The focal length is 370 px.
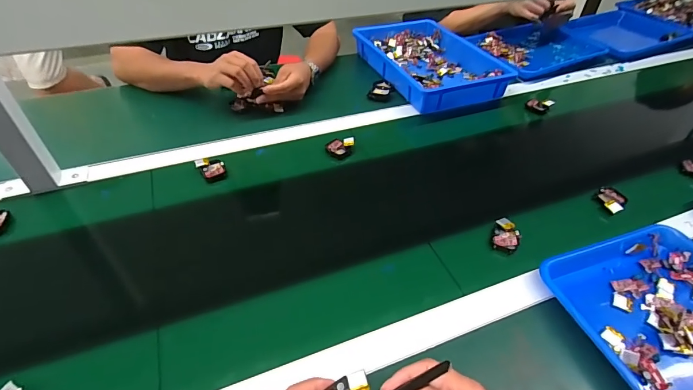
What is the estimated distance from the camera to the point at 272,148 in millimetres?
682

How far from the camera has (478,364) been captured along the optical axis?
0.410m

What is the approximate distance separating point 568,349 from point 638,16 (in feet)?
4.242

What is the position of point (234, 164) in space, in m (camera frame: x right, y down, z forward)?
(-0.197, -0.054, 0.652)

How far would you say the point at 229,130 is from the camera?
74.8cm

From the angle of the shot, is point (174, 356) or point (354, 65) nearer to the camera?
point (174, 356)

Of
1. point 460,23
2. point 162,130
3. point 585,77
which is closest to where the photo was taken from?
point 162,130

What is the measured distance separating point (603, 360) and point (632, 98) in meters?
1.775

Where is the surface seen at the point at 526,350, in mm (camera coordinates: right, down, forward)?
(205, 176, 427)

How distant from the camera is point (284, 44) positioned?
104.7cm

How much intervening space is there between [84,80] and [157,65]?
100.6 cm

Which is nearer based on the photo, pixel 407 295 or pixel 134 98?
pixel 407 295

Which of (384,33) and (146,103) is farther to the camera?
(384,33)

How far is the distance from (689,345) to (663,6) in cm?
128.0

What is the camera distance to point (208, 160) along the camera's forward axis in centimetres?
63.9

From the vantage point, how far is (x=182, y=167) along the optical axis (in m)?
0.645

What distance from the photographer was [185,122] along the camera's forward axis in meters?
0.759

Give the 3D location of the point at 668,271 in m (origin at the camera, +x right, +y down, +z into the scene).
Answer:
(0.437, 0.103, 0.508)

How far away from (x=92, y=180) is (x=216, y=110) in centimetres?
27.2

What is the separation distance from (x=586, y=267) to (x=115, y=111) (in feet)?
2.837

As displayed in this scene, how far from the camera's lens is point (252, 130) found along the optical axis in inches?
29.17

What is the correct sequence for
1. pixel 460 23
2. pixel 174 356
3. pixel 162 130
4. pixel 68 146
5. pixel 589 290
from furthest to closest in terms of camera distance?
pixel 460 23, pixel 162 130, pixel 68 146, pixel 589 290, pixel 174 356

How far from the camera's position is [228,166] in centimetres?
64.7
